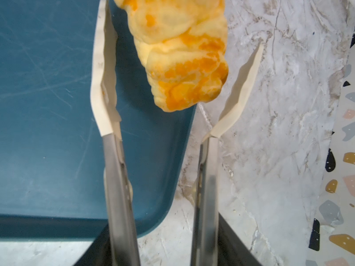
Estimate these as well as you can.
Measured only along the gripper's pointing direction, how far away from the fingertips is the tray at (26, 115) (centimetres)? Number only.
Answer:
3.6
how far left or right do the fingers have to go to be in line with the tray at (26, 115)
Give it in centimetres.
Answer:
left 9.5
